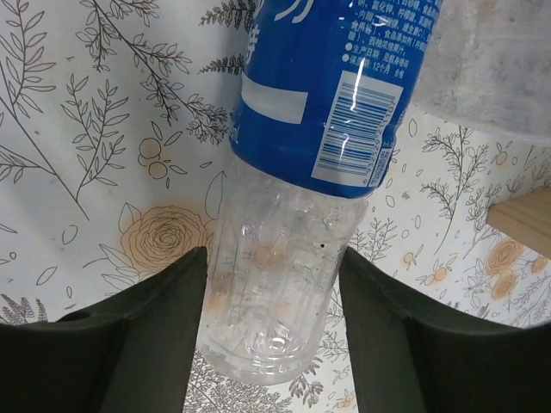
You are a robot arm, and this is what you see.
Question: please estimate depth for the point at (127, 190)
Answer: 15.2 centimetres

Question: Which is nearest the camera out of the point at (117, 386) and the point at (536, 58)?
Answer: the point at (117, 386)

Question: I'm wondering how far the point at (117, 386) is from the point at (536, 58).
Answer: 25.6 centimetres

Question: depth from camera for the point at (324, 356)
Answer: 25.7 centimetres

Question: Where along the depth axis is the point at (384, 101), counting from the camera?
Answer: 10.2 centimetres

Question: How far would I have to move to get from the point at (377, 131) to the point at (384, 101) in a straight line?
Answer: 0.9 centimetres

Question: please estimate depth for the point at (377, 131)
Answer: 10.6 centimetres

